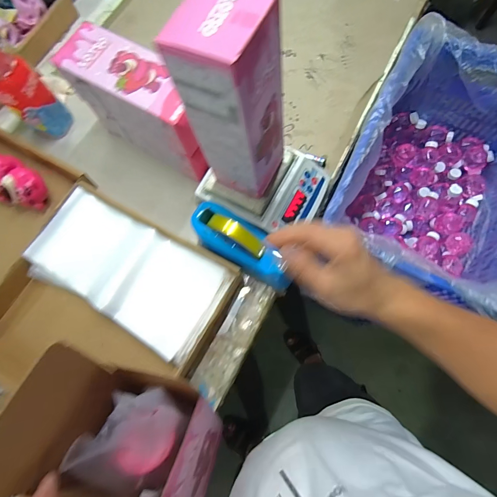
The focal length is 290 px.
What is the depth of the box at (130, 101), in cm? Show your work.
Edge pixels: (77, 27), (202, 178)
True size ≈ 38.5 cm
Size in pixels = √((202 − 77)² + (178 − 27)²) = 196 px
Depth = focal length × true size ÷ size in pixels = 290 × 38.5 ÷ 196 = 57.0 cm
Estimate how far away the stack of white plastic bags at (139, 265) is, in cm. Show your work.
Edge pixels: (47, 223), (208, 322)
True size ≈ 37.2 cm
Size in pixels = √((208 − 47)² + (322 − 223)²) = 189 px
Depth = focal length × true size ÷ size in pixels = 290 × 37.2 ÷ 189 = 57.1 cm
